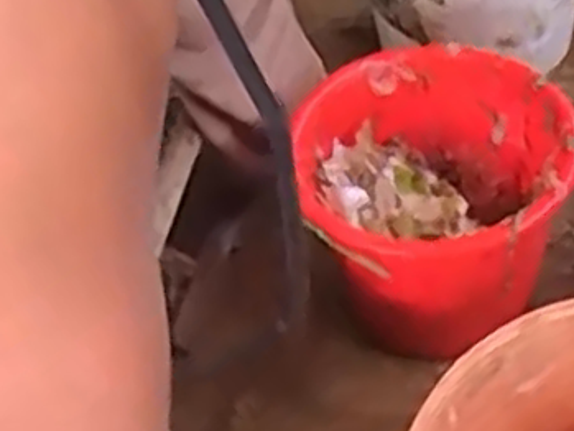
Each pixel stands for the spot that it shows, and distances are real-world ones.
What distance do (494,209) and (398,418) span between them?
9.58 inches

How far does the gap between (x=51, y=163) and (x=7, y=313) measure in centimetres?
4.2

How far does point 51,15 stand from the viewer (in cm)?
22.0

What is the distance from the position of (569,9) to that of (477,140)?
0.364 metres

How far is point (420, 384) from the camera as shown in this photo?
112.2 cm

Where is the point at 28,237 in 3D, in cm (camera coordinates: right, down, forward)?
(-5.7, 0.5, 24.6)

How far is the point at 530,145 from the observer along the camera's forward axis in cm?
111.3

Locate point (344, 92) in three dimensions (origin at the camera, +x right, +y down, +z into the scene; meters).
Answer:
(0.063, -0.132, 1.132)

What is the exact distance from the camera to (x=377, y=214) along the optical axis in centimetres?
106.2

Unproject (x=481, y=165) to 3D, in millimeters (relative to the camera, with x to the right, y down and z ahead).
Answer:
(213, -55, 1135)

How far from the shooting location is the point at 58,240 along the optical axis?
0.247 metres

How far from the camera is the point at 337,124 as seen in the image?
111.9cm

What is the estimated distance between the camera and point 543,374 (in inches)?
28.20

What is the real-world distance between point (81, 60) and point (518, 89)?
0.933m

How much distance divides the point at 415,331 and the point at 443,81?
276 mm

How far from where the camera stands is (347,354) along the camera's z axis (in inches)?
46.77

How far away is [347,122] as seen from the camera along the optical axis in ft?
3.673

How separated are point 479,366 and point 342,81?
1.668ft
